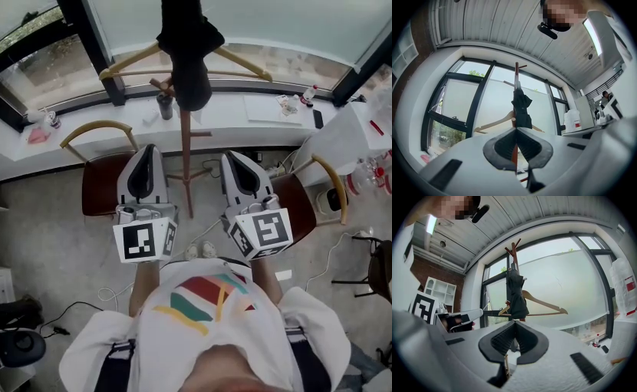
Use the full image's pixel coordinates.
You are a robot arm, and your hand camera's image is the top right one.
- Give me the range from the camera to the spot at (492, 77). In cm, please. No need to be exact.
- 118 centimetres or so.
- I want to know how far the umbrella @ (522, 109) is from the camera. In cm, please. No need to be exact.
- It's about 26 centimetres away.
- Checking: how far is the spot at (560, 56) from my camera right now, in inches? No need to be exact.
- 47 inches.
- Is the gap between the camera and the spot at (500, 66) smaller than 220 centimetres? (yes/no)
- Yes
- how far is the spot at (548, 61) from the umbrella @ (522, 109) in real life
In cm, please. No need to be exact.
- Around 192 centimetres.
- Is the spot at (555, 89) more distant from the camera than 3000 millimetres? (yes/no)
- No
